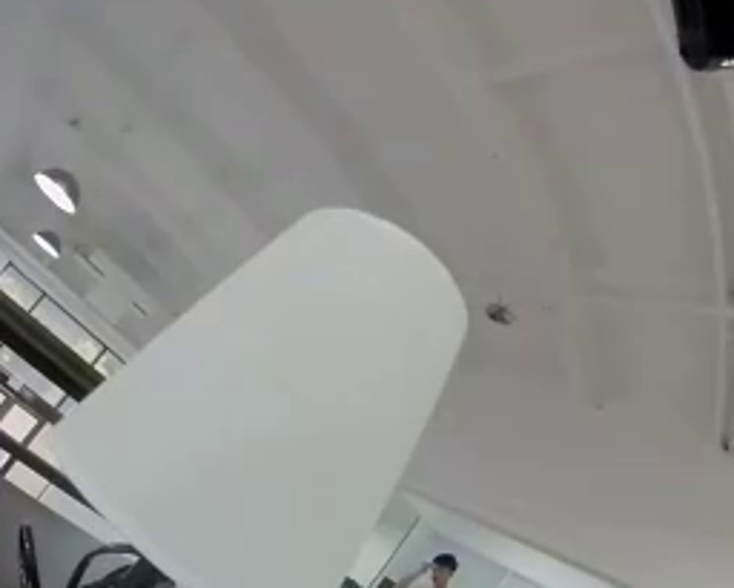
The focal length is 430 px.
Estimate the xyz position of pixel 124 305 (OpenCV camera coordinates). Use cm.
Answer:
(-363.6, 1.3, 607.8)

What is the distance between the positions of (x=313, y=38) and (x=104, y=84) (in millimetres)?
1886

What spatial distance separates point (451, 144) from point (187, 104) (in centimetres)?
204.2

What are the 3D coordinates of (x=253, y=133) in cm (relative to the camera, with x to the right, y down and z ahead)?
(-82.8, -133.1, 356.8)

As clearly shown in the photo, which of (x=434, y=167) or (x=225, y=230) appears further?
(x=225, y=230)

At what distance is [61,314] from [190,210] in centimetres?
347.9

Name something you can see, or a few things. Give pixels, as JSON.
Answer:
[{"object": "shade", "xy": [259, 411]}]

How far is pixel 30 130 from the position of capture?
3938 mm

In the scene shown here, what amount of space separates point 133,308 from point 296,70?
4662mm

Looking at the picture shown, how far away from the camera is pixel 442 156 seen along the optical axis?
3259 millimetres

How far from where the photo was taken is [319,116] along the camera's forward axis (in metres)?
3.325

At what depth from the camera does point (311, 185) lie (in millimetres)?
3844

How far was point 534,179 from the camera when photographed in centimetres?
307.9

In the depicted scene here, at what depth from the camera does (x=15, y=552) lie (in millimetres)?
349

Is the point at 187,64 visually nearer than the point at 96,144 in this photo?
Yes

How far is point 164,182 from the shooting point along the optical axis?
418.3cm

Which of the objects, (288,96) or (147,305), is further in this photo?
(147,305)

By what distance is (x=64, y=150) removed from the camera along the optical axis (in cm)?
413.1
